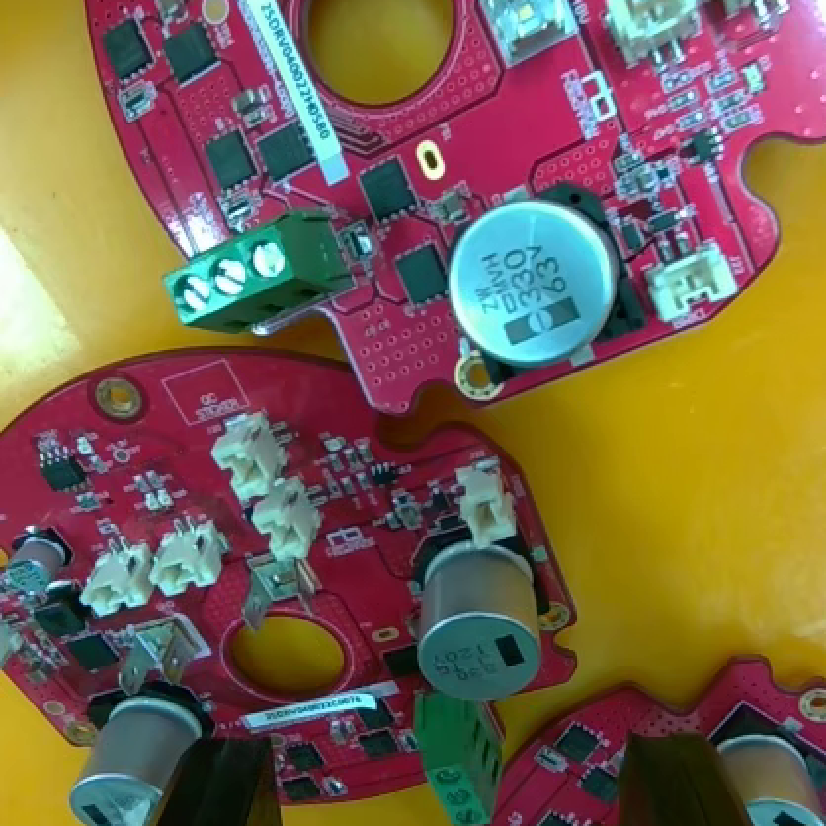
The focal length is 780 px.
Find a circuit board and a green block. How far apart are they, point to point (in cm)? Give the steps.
Circuit board: at (633, 60), depth ≈ 8.0 cm
Green block: at (297, 257), depth ≈ 8.3 cm
Offset in the image plane ≈ 4.0 cm
Depth offset = 8.3 - 8.0 = 0.3 cm
Total distance = √(offset in the image plane² + depth offset²) = √(4.0² + 0.3²) = 4.0 cm
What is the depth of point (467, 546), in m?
0.11
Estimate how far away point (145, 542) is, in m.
0.11
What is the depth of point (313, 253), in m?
0.09
